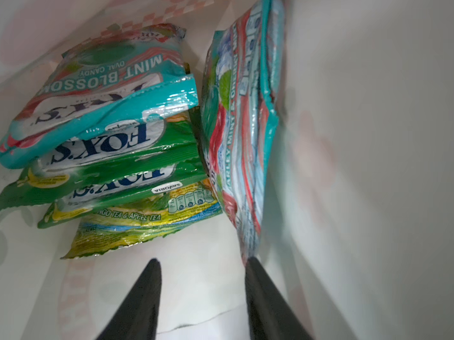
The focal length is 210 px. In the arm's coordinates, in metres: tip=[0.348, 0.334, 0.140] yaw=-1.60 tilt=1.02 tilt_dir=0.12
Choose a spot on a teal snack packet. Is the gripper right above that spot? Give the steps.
Teal snack packet: pixel (243, 123)
Spot straight below the gripper: (231, 277)
Gap right in the picture ≈ 0.025 m
Gap up in the picture ≈ 0.061 m
Picture right, in the arm's axes = (cos(yaw), sin(yaw)) = (cos(-1.60), sin(-1.60)) = (-0.029, -1.000)
Picture up, in the arm's axes = (-sin(yaw), cos(yaw)) = (1.000, -0.029)
Move = gap right × picture right + gap up × picture up = 0.025 × (-0.029, -1.000) + 0.061 × (1.000, -0.029) = (0.060, -0.027) m
New position = tip + move = (0.348, 0.334) + (0.060, -0.027) = (0.408, 0.307) m
Distance to move = √(0.060² + (-0.027)²) = 0.066 m
Lined up (within 0.02 m)? 0.066 ≥ 0.02, so no
